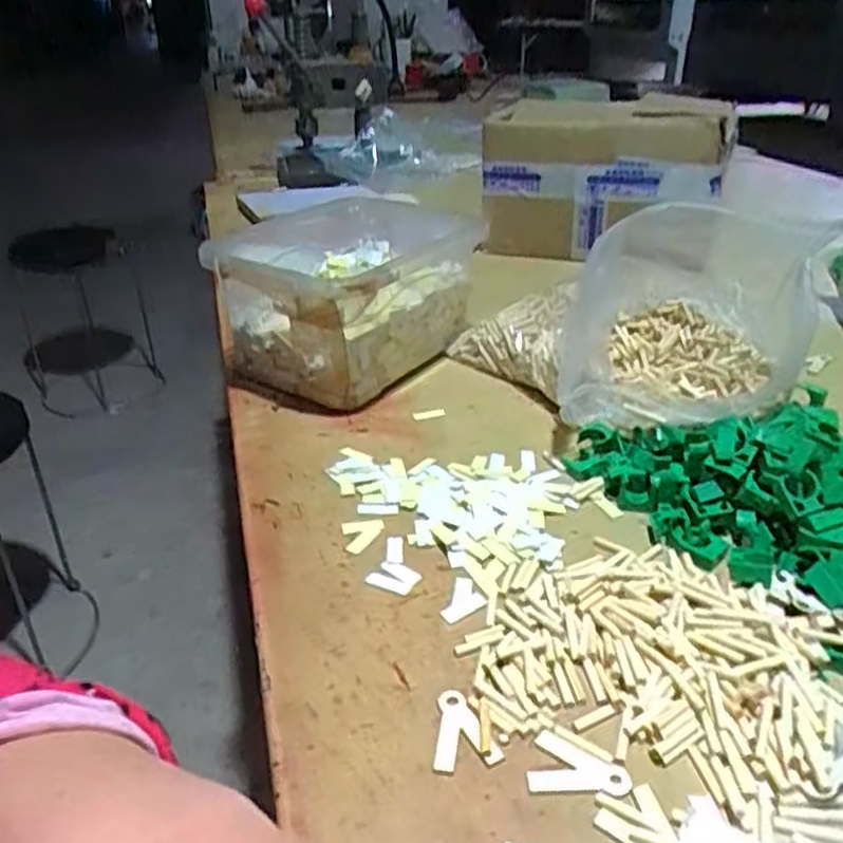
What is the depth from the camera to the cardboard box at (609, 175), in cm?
101.1
